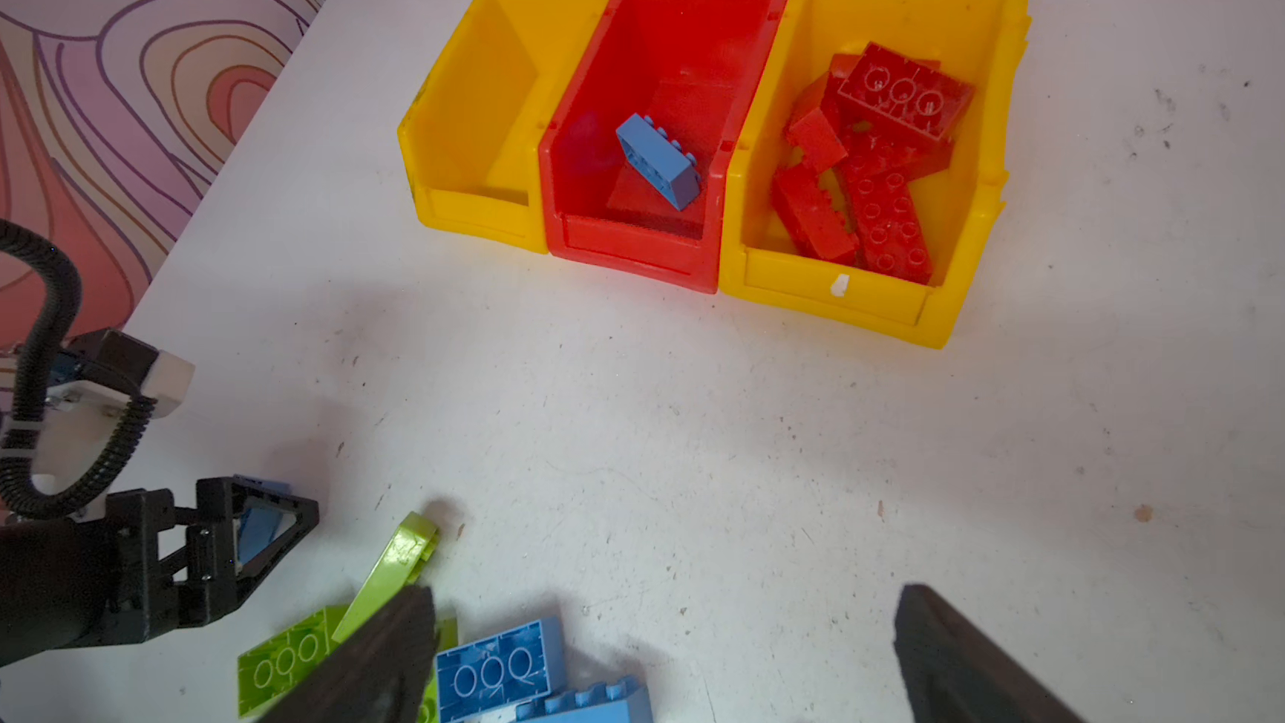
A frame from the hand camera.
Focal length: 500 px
Between the red lego brick seen at x=911, y=99 and the yellow bin seen at x=951, y=16, the tinier object in reality is the red lego brick.
To bring the yellow bin seen at x=951, y=16 to the horizontal middle of the image, push it to the left.
In order to be centred horizontally, the red lego brick seen at x=911, y=99 would have to be shifted to the left.
